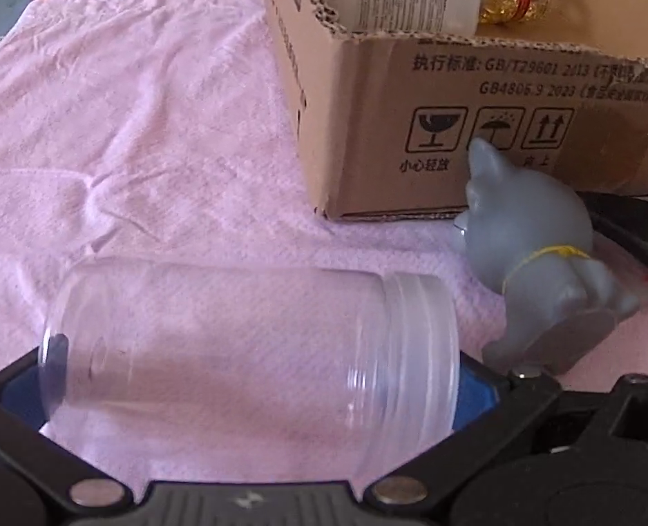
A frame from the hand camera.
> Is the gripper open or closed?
Open, around the clear jar
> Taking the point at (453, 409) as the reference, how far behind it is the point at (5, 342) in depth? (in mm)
27
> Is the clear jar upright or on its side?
On its side
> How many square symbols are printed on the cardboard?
There are three square symbols.
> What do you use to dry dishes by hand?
A dish towel
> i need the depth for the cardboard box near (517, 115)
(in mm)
169
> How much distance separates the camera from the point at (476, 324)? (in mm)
173
